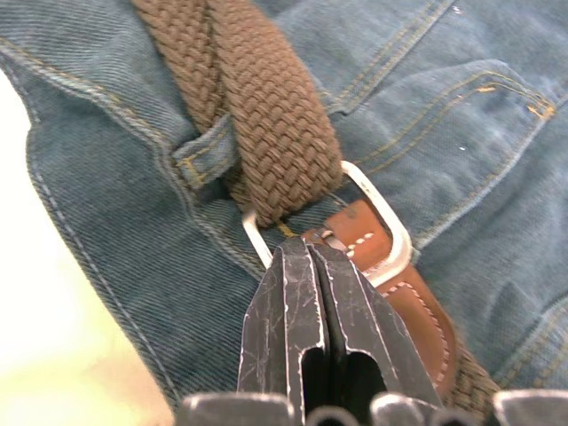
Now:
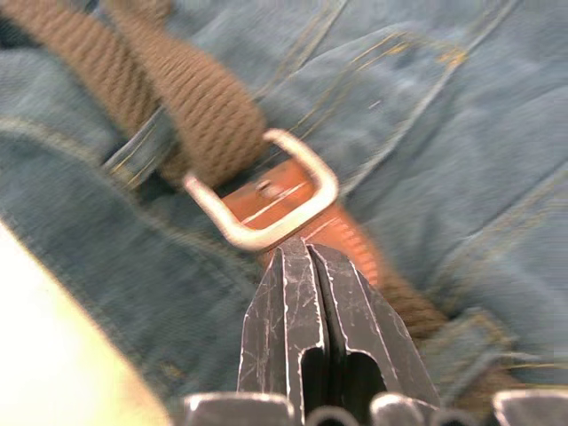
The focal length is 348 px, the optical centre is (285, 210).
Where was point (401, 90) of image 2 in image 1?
[490, 139]
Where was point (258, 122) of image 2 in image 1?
moved
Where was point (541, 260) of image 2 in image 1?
out of view
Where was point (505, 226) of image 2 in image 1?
out of view
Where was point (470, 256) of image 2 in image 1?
[543, 340]
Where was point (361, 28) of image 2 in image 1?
[450, 55]
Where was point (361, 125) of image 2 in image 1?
[446, 168]
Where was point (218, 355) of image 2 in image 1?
hidden
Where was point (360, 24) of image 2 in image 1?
[450, 50]
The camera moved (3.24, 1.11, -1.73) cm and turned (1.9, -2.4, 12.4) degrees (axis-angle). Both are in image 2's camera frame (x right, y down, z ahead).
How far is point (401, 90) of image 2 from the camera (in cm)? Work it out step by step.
In image 1: (490, 139)
Lens distortion: small
Corrected for the turn = (490, 139) rotated by (-1.9, 2.4, -12.4) degrees = (489, 105)
Shift in x = 489 − 401 = 88 px
Pixels from centre = 489 − 285 = 204 px
Depth = (focal length × move right − pixels from centre × move ahead) ÷ shift = (348 × 3.24 − 204 × (-1.73)) ÷ 88 = (1127.52 − (-352.92)) ÷ 88 = 1480.44 ÷ 88 = 16.8 cm
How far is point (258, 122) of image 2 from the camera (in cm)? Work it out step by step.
In image 1: it moved, so can't triangulate
Depth by eye ≈ 12.9 cm
